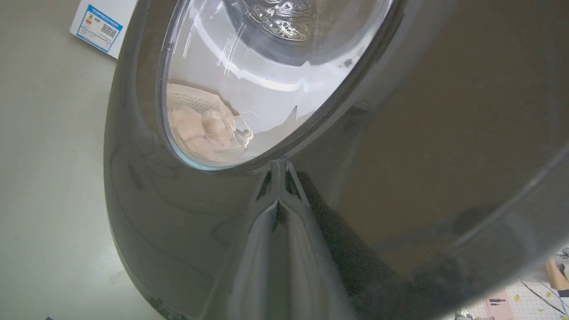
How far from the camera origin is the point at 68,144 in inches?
17.11

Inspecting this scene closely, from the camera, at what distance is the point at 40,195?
0.384 m

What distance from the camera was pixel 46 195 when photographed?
39.1 centimetres

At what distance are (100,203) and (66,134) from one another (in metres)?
0.162

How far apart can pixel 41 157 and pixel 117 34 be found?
12.35 inches

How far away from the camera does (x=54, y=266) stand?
1.226 ft

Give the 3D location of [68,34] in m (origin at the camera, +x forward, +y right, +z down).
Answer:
(0.470, -0.491, -0.278)

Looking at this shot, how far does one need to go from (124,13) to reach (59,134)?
0.288 m

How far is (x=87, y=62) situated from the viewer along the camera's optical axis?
0.493 m

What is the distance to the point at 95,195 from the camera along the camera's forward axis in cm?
45.2

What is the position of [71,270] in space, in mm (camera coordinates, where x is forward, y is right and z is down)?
(390, -400, 221)

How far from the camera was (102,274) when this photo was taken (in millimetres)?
427

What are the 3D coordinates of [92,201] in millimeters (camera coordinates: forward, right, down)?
(445, -400, 99)

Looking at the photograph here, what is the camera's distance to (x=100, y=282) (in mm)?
420

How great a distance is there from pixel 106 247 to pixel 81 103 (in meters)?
0.322

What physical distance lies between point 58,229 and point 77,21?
46.6cm

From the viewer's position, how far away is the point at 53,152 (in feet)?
1.354
